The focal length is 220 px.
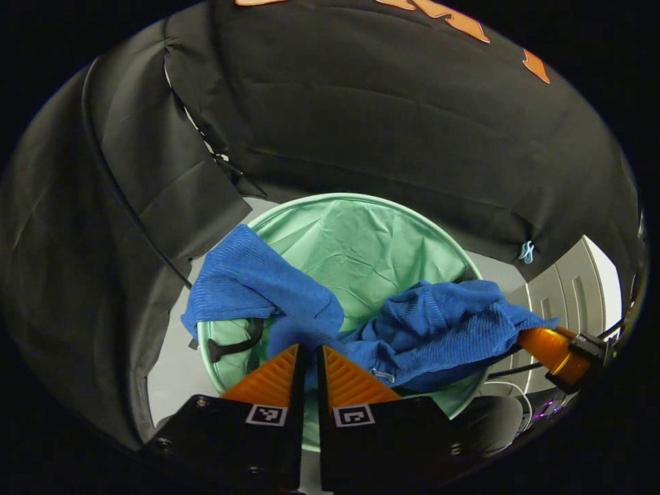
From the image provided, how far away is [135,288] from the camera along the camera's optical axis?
531mm

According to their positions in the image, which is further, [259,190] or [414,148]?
[259,190]

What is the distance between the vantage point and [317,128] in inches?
26.72

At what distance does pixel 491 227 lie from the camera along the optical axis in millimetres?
814

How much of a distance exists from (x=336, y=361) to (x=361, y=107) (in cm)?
75.9

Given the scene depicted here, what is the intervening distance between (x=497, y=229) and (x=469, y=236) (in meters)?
0.159

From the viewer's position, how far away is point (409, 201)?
87.7 cm

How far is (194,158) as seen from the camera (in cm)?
65.3

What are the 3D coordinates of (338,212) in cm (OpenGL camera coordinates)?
(1.5, 6.5, -36.1)

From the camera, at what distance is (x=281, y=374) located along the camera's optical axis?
0.101 meters

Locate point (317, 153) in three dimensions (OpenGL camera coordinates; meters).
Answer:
(-0.041, 0.410, -0.775)

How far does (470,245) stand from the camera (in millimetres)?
975

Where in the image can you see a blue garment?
[427,324]

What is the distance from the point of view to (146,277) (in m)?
0.580

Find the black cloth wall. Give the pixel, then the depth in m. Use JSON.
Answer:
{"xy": [399, 123], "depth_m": 0.593}

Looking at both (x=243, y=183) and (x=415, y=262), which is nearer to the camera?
(x=415, y=262)

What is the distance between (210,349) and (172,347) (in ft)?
2.149

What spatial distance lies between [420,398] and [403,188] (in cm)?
87.3

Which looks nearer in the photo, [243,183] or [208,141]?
[208,141]
